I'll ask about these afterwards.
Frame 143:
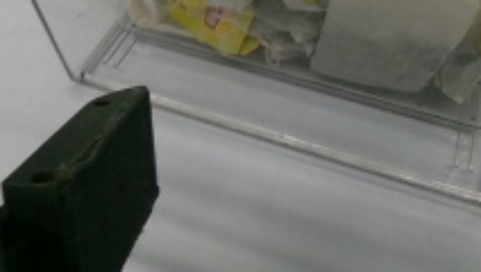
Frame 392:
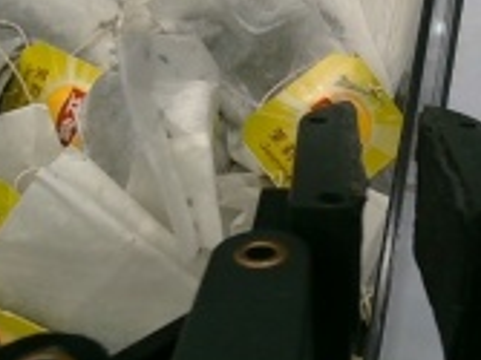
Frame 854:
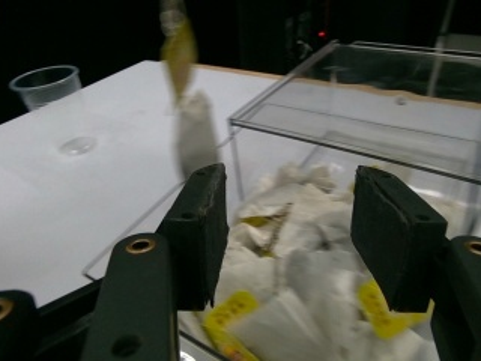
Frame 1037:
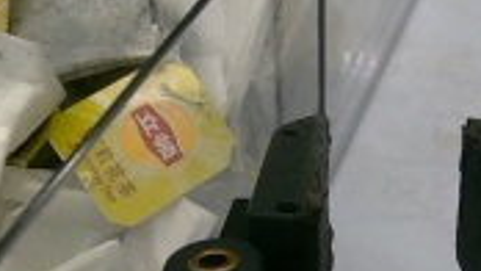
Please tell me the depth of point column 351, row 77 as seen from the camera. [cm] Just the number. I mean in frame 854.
32.6
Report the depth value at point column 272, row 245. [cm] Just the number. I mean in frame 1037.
7.6
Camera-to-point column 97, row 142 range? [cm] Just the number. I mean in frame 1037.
8.9
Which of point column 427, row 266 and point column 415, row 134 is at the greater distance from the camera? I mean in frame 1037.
point column 415, row 134
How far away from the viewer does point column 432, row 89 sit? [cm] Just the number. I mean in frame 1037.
24.3
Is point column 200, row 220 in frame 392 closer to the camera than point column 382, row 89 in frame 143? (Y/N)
Y.
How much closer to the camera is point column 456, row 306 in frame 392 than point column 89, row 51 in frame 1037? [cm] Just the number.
6.0
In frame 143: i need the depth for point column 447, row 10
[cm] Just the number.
13.0
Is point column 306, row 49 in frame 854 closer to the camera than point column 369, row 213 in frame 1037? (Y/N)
N.
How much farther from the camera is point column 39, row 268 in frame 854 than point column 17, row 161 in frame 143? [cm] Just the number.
11.3
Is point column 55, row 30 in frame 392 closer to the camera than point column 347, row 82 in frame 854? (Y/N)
Y.
